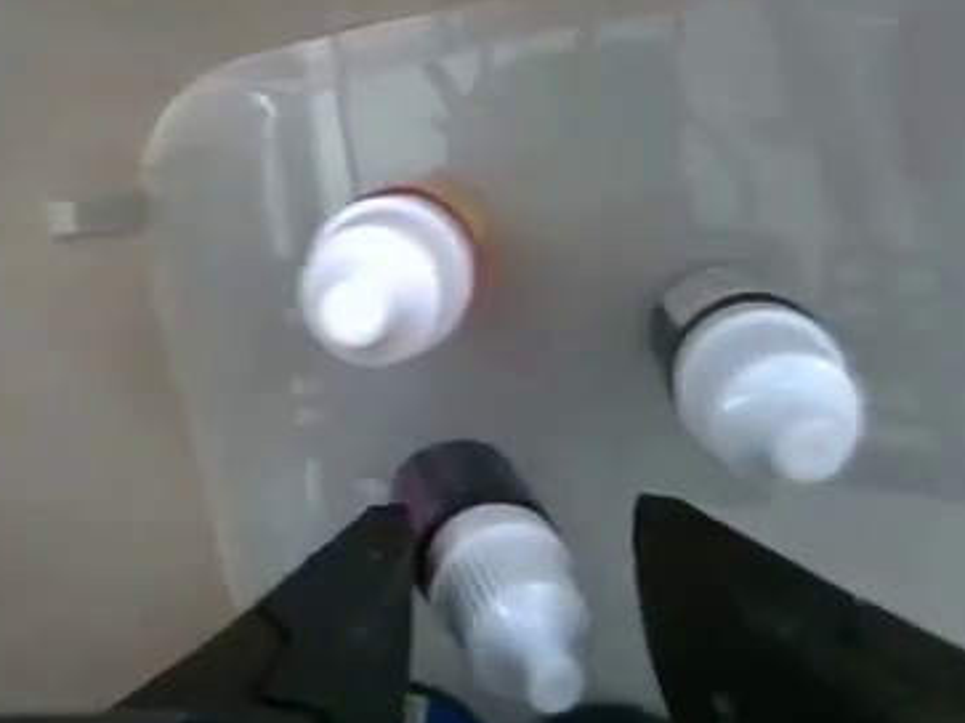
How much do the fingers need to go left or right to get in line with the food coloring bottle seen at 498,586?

0.4 cm left

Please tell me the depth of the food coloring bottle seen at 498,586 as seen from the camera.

roughly 8.6 cm

